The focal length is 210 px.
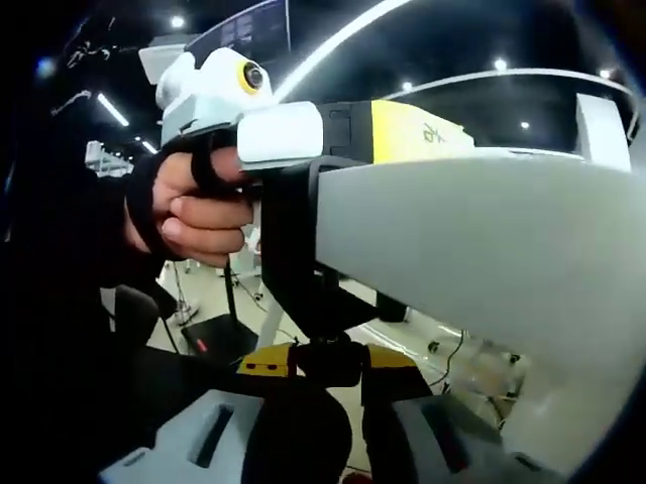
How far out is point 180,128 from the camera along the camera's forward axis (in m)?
0.08

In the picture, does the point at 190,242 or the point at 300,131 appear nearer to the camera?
the point at 300,131

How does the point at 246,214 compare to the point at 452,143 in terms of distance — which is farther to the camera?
the point at 246,214

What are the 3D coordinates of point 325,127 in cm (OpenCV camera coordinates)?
(-0.3, -4.4, 7.4)

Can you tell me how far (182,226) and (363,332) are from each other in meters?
1.30

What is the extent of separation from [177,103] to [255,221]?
0.305ft

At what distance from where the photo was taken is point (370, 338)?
3.846 ft

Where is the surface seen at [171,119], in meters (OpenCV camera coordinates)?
(-0.095, -0.072, 0.082)

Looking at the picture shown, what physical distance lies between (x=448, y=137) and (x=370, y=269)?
72mm

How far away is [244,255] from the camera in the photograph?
5.698 ft

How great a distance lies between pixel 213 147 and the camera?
3.04 inches

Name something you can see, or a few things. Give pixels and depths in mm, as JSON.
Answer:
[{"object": "knob", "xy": [328, 358], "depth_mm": 91}, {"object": "desk", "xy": [485, 242], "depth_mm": 23}]

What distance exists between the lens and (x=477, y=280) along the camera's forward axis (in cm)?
2.3

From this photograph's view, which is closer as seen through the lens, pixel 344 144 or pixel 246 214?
pixel 344 144

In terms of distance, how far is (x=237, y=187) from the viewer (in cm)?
9.2

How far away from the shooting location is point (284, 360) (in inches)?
3.29

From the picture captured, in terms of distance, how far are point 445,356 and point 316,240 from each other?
1.26 m

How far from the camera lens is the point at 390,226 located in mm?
36
